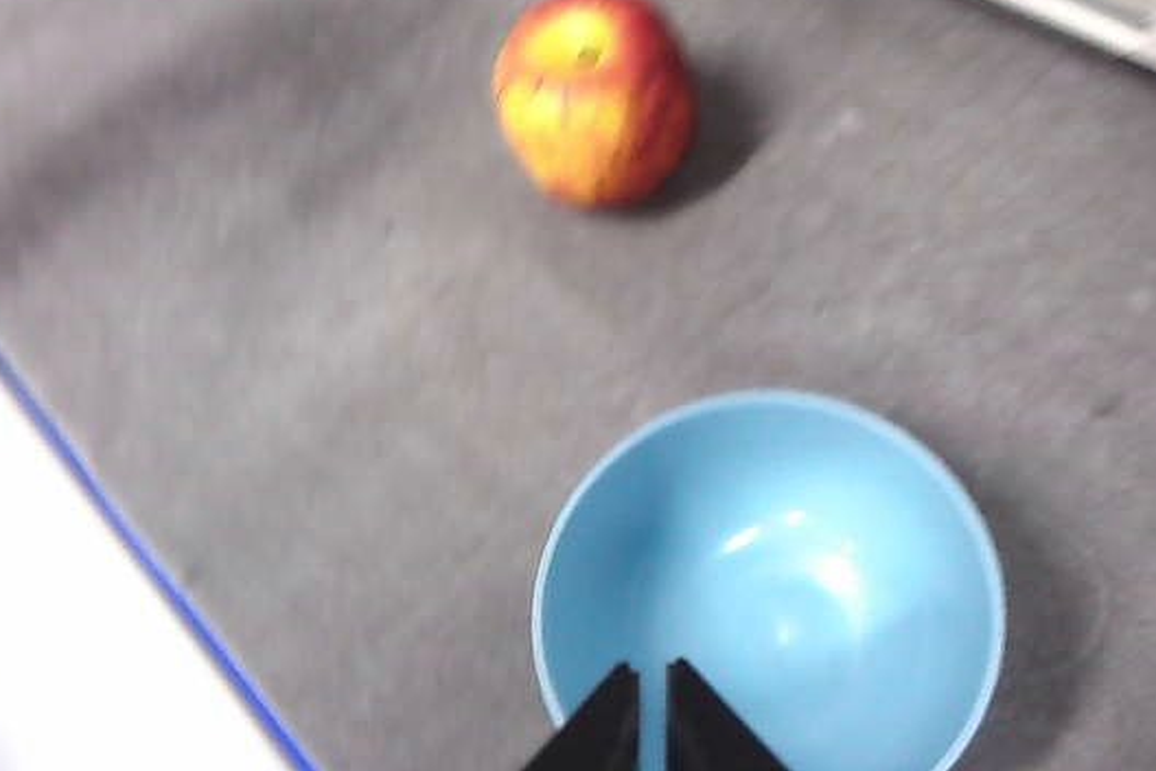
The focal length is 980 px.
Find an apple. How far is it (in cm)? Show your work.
Position in the image: (594, 86)
Edge pixels: (508, 141), (682, 54)
Apparent span = sqrt((682 - 508)**2 + (141 - 54)**2) = 195 px
Real span ~ 6.8 cm
Depth = focal length * real span / apparent span = 980 * 6.8 / 195 = 34.2 cm
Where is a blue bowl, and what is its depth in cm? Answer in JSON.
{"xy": [773, 539], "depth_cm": 31.0}
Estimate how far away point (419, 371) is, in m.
0.374
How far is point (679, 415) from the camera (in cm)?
28.0
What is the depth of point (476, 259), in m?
0.390
